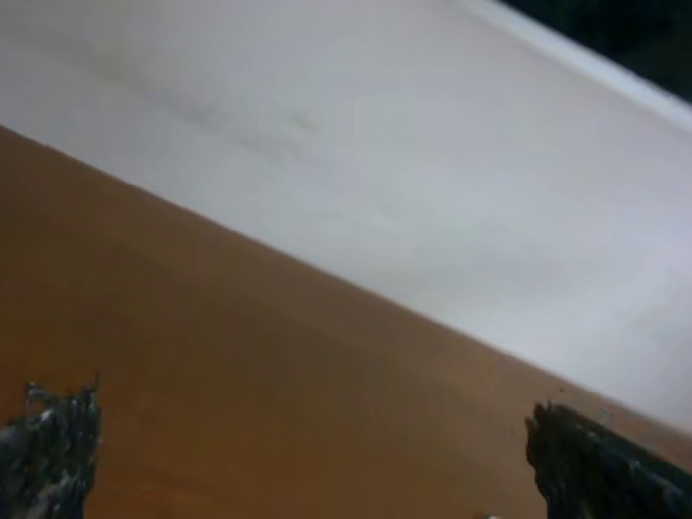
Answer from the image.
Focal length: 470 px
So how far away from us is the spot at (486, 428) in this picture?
500 millimeters.
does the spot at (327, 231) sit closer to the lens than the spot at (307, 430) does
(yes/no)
No.
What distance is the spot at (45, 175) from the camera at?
523 millimeters.
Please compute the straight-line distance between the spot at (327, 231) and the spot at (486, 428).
305 millimeters.
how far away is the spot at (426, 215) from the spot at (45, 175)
464 millimeters.
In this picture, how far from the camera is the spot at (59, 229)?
448 millimeters.
